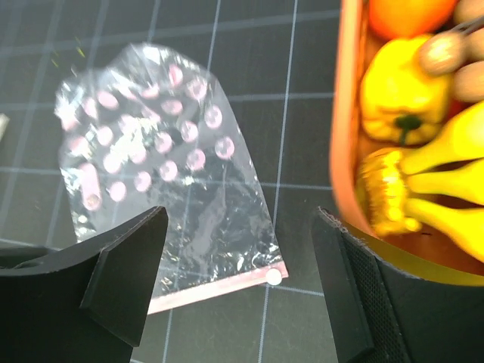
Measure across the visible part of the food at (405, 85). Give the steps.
Real size ≈ 8.7 cm
Opposite edges: (405, 39), (405, 144)
Size in the image = 144 − 39 = 105 px
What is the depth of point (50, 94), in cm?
47.4
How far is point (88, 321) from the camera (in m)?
0.077
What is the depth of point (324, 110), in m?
0.334
